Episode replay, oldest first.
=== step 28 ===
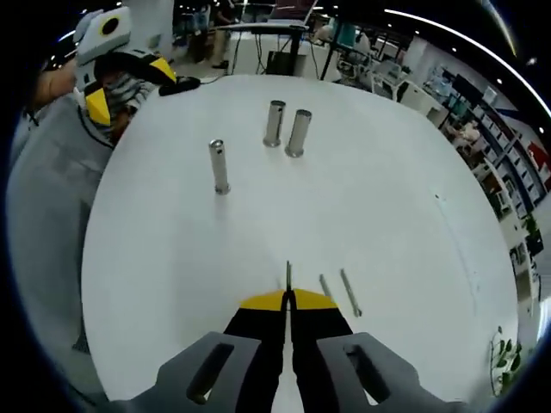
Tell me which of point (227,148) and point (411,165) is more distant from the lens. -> Point (411,165)
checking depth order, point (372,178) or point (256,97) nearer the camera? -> Point (372,178)
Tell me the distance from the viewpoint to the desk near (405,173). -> Roughly 286 mm
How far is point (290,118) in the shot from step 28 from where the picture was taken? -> Roughly 300 mm
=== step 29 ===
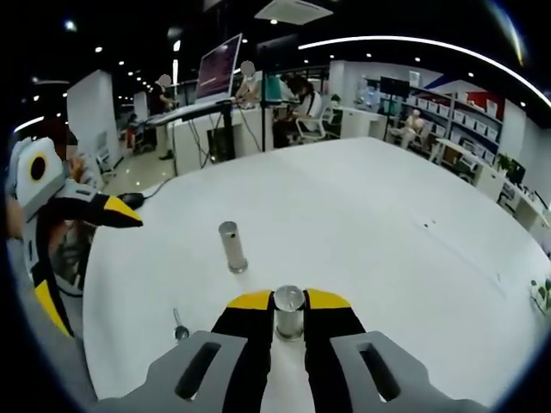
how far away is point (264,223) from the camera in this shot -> Roughly 280 mm
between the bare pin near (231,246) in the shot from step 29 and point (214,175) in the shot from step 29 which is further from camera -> Point (214,175) in the shot from step 29
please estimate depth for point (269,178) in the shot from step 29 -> Roughly 405 mm
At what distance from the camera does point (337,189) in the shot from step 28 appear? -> Roughly 225 mm
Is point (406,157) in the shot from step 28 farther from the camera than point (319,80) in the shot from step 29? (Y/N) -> N
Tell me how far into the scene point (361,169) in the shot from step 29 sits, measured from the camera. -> Roughly 471 mm
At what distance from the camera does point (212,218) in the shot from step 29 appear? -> Roughly 286 mm
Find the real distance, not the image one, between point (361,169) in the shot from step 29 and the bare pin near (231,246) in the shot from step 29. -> Roughly 425 mm
